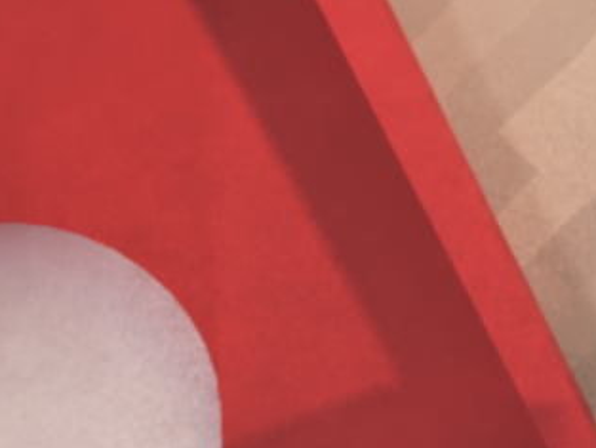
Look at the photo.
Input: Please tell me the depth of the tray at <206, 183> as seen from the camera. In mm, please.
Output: I'd estimate 155mm.
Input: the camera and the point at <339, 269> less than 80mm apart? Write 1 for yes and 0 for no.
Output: 0
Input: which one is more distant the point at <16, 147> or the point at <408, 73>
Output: Probably the point at <16, 147>.
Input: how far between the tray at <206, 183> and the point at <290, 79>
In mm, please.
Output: Best guess: 19mm.
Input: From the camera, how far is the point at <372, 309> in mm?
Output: Approximately 160mm.
